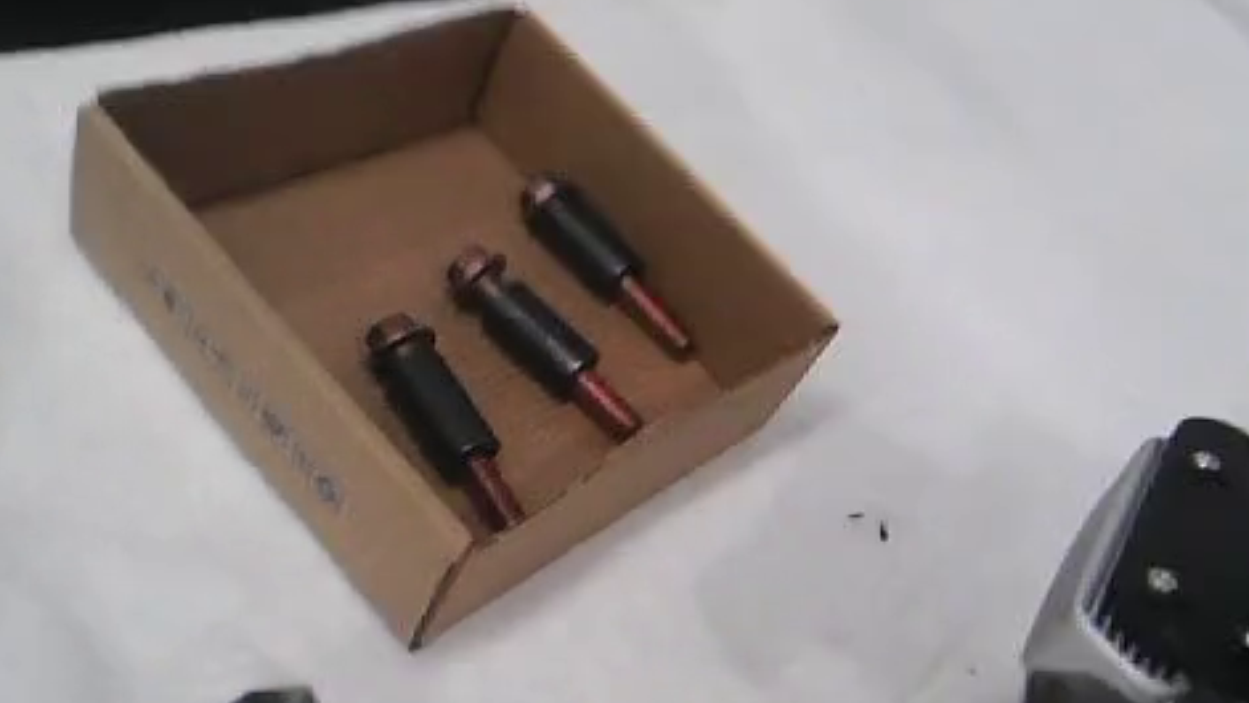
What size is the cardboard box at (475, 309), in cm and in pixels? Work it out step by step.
Real size ≈ 15.4 cm
Edge pixels: (271, 66), (637, 503)
Apparent size = √((637 − 271)² + (503 − 66)²) = 570 px
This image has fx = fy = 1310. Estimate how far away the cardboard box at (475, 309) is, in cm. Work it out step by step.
Depth = focal length × real size / apparent size = 1310 × 15.4 / 570 = 35.4 cm
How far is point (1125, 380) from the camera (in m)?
0.49
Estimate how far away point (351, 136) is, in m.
0.39
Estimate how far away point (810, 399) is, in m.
0.42
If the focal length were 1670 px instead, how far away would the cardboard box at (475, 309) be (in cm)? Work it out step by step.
Depth = focal length × real size / apparent size = 1670 × 15.4 / 570 = 45.1 cm
